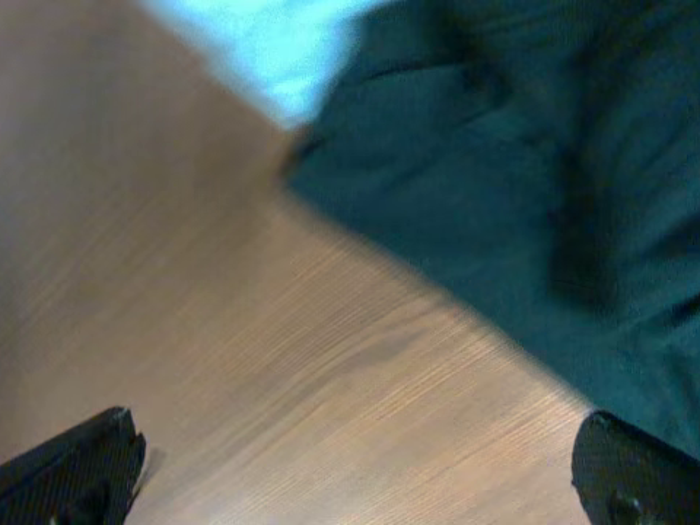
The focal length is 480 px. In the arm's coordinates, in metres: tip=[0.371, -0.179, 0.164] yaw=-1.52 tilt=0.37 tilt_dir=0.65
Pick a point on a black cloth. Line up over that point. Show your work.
Black cloth: at (546, 148)
Where the gripper would land: (423, 286)
Error right in the picture ≈ 0.059 m
Error up in the picture ≈ 0.073 m
Picture right, in the arm's axes = (cos(yaw), sin(yaw)) = (cos(-1.52), sin(-1.52)) = (0.051, -0.999)
Picture up, in the arm's axes = (-sin(yaw), cos(yaw)) = (0.999, 0.051)
Move = error right × picture right + error up × picture up = 0.059 × (0.051, -0.999) + 0.073 × (0.999, 0.051) = (0.076, -0.055) m
New position = tip + move = (0.371, -0.179) + (0.076, -0.055) = (0.447, -0.234) m
Distance to move = √(0.076² + (-0.055)²) = 0.094 m
Lined up already (within 0.02 m)? 0.094 ≥ 0.02, so no
